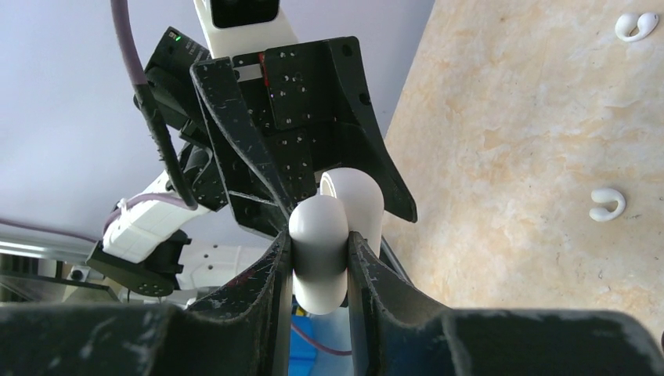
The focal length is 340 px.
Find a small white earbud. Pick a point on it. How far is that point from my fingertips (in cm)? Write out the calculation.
Where the fingertips would meet: pixel (323, 237), depth ≈ 14.9 cm
Small white earbud: pixel (604, 195), depth ≈ 27.3 cm
Ahead = object depth - fingertip depth = 27.3 - 14.9 = 12.4 cm
Right of the fingertips ≈ 22.6 cm
Down from the fingertips ≈ -1.6 cm
Straight-line distance = sqrt(ahead^2 + right^2 + down^2) = sqrt(12.4^2 + 22.6^2 + (-1.6)^2) = 25.8 cm
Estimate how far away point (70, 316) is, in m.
0.03
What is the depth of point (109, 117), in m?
0.68
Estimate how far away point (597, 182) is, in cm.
28.9
